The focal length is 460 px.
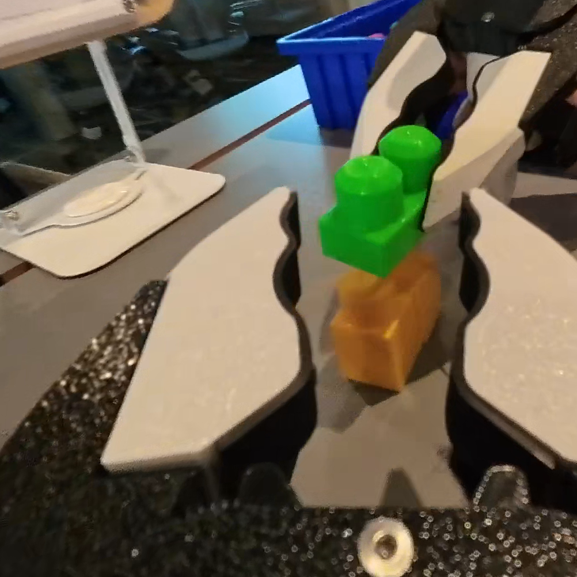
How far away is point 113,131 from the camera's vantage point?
3.213 metres

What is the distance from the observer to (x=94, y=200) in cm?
49.8

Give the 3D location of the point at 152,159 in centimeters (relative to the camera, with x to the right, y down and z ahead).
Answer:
(-15.5, -16.1, 58.9)

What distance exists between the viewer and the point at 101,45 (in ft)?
1.511

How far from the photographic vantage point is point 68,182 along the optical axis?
577 mm

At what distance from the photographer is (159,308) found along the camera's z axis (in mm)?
93

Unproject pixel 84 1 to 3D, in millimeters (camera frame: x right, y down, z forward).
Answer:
(-176, -259, 426)

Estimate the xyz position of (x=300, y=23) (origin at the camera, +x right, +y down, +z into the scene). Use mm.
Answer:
(121, -2316, 3814)

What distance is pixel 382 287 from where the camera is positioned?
0.208m

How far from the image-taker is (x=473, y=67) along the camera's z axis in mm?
209

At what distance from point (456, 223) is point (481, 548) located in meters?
0.291

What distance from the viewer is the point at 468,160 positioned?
17.2 cm

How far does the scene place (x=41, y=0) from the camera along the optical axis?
408 mm
